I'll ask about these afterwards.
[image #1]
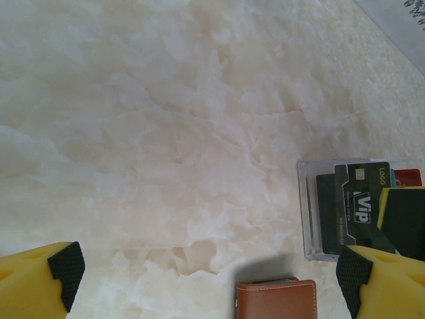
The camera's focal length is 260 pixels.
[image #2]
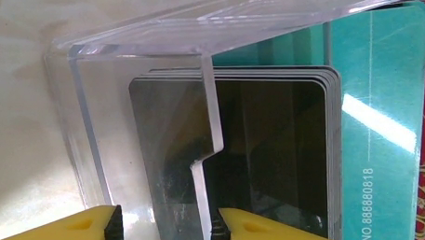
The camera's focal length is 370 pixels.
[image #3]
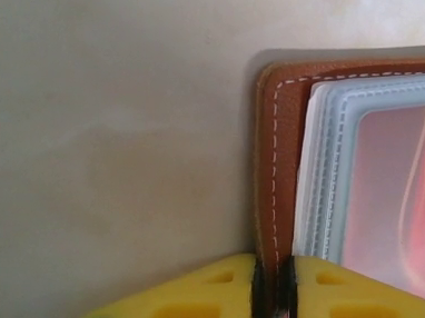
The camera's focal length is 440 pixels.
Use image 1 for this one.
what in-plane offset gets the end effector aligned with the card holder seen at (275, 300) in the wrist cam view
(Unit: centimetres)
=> right by 5.5, down by 12.5
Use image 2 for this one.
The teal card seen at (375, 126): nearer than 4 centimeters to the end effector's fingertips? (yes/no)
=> no
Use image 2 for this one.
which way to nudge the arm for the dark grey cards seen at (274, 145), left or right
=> right
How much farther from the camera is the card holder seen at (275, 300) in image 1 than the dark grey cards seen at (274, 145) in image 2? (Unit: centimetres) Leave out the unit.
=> 12.2
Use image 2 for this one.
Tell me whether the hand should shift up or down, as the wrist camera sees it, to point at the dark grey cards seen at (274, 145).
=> up
